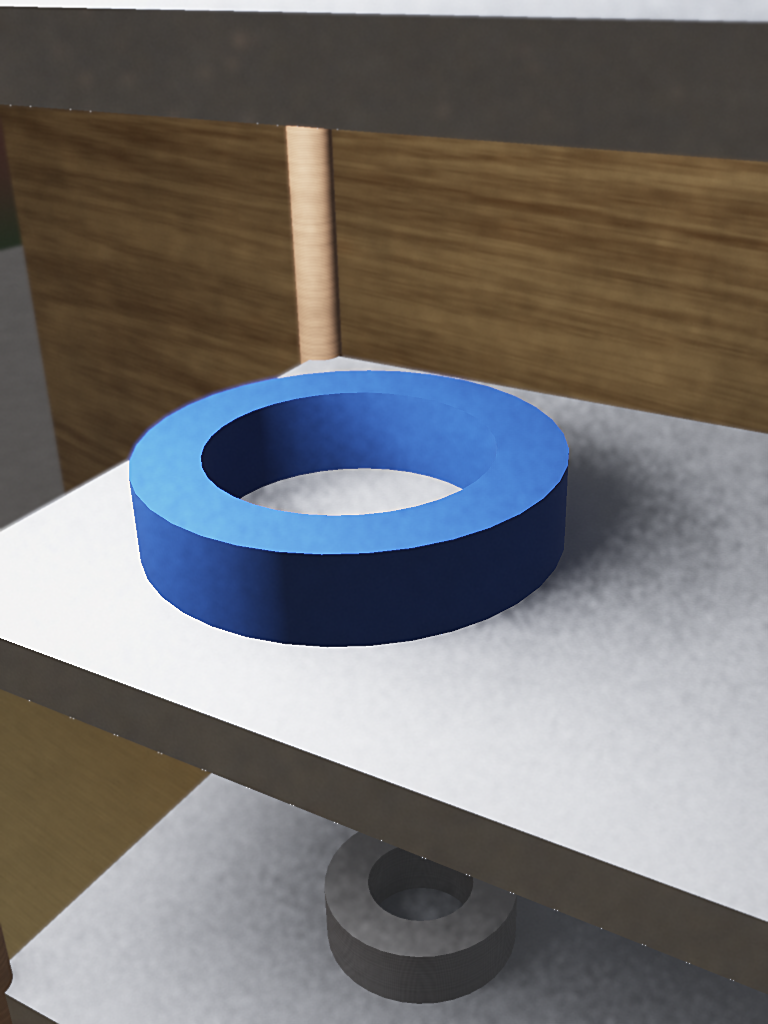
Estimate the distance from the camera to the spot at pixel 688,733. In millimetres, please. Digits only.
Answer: 235
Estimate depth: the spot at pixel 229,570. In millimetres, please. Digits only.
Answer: 264
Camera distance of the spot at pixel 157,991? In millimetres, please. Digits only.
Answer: 349
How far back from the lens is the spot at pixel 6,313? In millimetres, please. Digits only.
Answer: 4238
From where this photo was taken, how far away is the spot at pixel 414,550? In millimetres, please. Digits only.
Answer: 257
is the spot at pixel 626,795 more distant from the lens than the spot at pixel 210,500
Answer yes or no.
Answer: No.
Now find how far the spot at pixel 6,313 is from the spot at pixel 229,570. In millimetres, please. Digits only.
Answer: 4249
